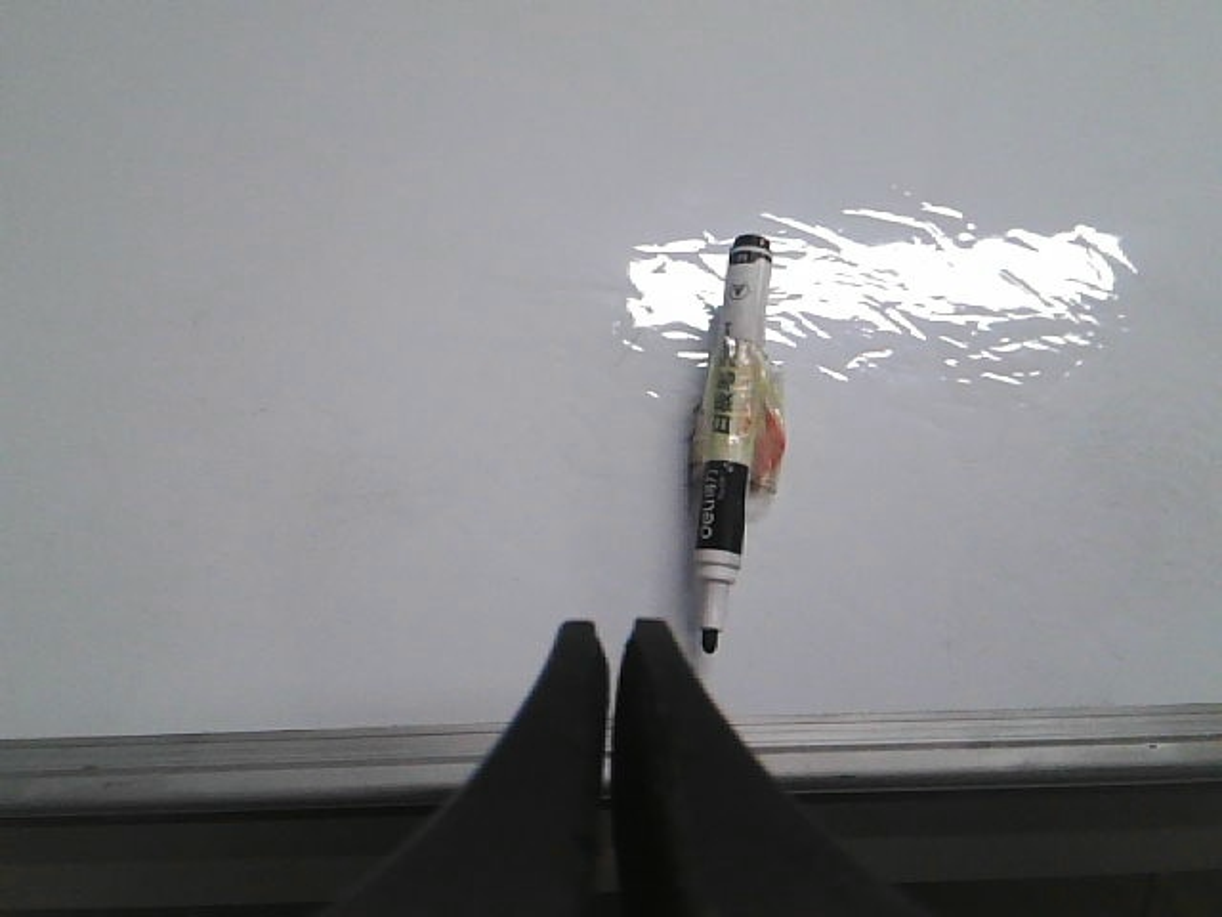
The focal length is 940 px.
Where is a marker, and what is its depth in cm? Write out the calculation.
Position in the image: (726, 449)
Endpoints: (712, 650), (747, 235)
Size in pixels = √((747 - 712)² + (650 - 235)²) = 416 px
True size ≈ 13.7 cm
Depth = focal length × true size / size in pixels = 940 × 13.7 / 416 = 31.0 cm
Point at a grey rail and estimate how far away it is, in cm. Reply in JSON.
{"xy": [955, 755], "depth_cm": 28.9}
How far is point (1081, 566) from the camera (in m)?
0.315
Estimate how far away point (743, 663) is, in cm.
29.9
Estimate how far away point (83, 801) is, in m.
0.263
